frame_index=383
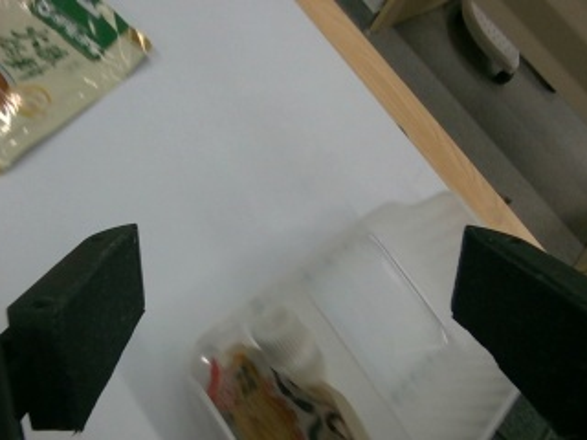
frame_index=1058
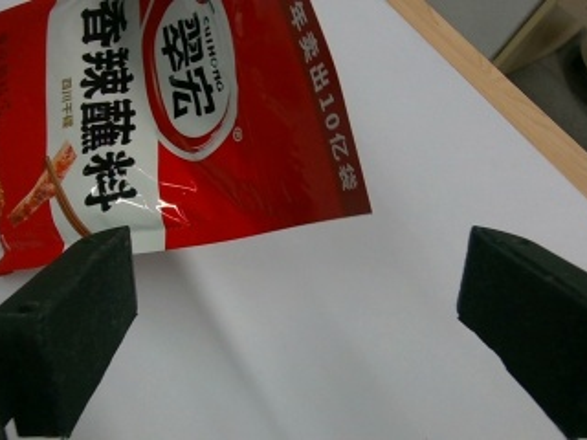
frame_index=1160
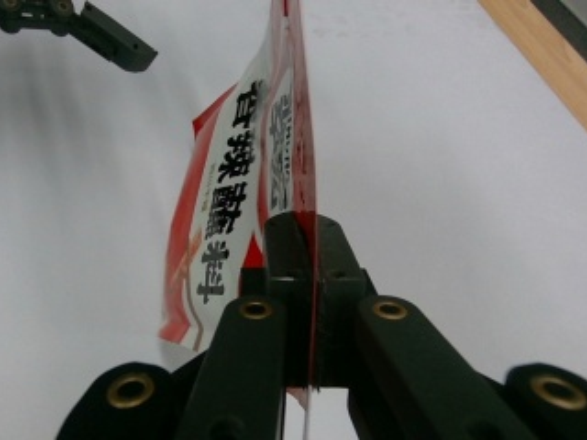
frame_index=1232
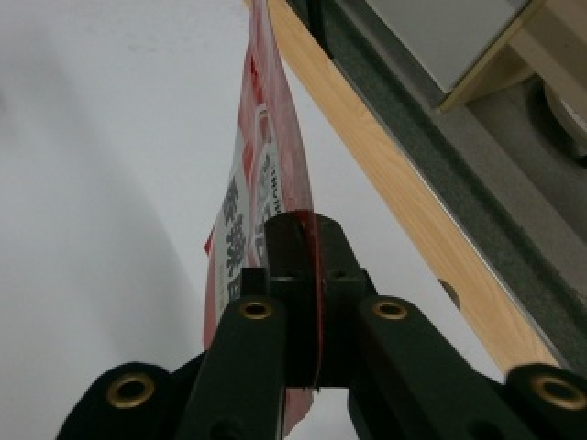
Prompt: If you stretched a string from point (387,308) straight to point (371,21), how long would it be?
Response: about 1746 millimetres

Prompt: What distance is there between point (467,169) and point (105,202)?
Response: about 1326 millimetres

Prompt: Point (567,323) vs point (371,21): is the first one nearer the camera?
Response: yes

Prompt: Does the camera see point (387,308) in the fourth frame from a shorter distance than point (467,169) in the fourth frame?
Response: yes

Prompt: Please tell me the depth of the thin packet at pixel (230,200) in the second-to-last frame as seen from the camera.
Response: about 177 millimetres

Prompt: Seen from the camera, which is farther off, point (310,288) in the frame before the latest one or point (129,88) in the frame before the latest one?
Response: point (129,88) in the frame before the latest one

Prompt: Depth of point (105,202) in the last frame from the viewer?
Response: about 365 millimetres

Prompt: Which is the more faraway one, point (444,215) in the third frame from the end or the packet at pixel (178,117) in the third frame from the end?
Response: point (444,215) in the third frame from the end

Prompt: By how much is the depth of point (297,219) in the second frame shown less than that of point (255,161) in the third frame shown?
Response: 23 millimetres

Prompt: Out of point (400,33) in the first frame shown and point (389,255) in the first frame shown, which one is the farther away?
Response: point (400,33) in the first frame shown

